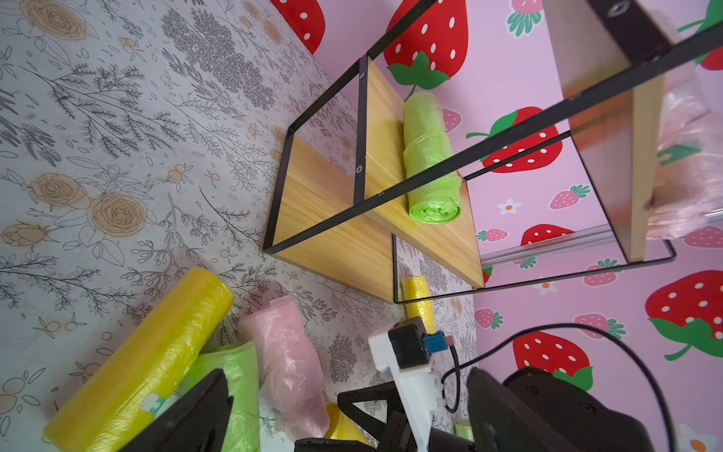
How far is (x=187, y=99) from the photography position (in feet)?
1.00

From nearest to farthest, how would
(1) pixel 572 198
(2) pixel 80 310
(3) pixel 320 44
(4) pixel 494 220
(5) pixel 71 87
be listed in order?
(2) pixel 80 310 < (5) pixel 71 87 < (3) pixel 320 44 < (1) pixel 572 198 < (4) pixel 494 220

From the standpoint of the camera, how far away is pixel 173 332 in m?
0.20

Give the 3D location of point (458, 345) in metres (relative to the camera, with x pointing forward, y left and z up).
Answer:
(0.653, -0.275, -0.269)

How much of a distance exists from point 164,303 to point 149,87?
22.7 cm

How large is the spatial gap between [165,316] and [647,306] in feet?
3.12

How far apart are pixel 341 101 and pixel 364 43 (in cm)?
11.1

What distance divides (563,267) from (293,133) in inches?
33.61

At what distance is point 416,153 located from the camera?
0.26 metres

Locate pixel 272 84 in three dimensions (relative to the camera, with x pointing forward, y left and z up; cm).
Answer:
(41.9, 13.3, 23.4)

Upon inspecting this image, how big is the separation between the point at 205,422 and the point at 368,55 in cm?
34.3

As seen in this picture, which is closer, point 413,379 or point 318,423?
point 413,379

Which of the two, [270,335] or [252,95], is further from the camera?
[252,95]

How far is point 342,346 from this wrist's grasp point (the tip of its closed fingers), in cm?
29.8

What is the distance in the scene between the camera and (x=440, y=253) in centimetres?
30.4

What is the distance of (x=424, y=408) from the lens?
19.7 centimetres

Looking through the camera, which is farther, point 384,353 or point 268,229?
point 268,229

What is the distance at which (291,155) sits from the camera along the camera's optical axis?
0.39 metres

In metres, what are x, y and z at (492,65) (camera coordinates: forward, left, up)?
(0.507, -0.282, 0.319)

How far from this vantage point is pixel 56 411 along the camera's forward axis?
0.18 meters

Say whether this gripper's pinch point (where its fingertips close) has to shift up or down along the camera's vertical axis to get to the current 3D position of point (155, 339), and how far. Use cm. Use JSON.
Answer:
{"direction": "down", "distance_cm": 2.6}

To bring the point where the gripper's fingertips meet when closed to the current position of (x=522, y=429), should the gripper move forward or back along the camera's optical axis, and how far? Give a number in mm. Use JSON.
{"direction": "back", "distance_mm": 26}

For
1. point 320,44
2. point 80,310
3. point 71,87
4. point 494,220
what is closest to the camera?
point 80,310

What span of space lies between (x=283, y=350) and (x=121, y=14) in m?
0.39

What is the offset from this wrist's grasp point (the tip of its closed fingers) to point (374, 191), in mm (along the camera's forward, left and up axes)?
(132, -20, 87)

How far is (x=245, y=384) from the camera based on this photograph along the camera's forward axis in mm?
224

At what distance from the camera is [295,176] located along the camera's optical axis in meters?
0.38
